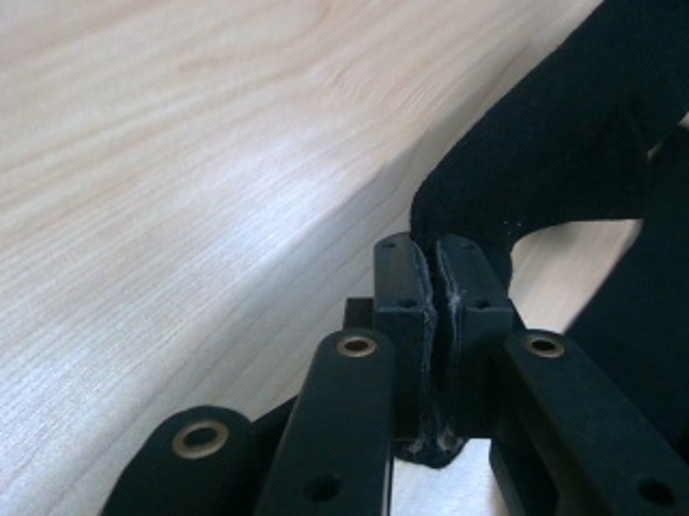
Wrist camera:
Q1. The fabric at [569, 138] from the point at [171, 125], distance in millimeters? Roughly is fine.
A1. 158 mm.

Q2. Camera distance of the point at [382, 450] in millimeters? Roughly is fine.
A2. 54 mm.

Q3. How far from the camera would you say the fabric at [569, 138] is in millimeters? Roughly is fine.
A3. 168 mm.

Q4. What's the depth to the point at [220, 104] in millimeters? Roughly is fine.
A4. 209 mm.

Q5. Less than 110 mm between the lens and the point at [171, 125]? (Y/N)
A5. N.

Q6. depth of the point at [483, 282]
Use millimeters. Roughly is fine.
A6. 87 mm.

